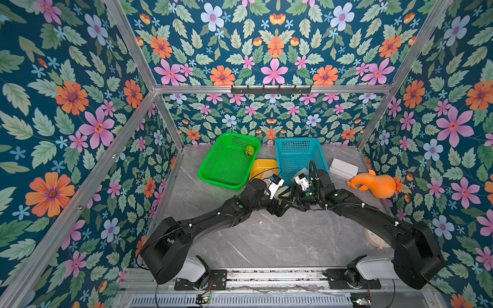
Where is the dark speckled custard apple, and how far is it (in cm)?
(249, 151), 111.1 cm
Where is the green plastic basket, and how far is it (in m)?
(227, 165), 1.117 m
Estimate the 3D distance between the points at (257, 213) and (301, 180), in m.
0.294
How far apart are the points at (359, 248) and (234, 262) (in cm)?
55.6
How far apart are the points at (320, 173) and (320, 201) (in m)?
0.097
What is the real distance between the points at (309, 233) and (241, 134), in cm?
69.1
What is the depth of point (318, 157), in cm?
107.3
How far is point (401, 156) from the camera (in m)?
0.919
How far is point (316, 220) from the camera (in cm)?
91.8
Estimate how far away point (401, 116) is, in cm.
90.8
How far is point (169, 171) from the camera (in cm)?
115.0
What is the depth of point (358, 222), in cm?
55.7
